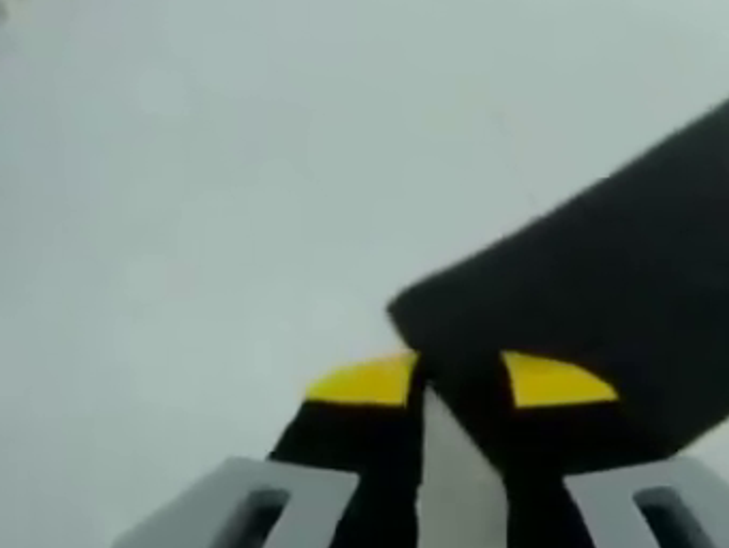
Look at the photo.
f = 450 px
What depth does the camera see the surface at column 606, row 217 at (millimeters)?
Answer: Maybe 136 millimeters.
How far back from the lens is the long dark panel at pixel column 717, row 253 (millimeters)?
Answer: It's 117 millimeters away.
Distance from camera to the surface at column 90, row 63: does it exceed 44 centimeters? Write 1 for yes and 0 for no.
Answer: 0
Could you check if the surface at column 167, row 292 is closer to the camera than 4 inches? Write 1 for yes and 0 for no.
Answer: 0
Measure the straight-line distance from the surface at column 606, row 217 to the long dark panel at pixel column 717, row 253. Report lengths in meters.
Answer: 0.042 meters or so.
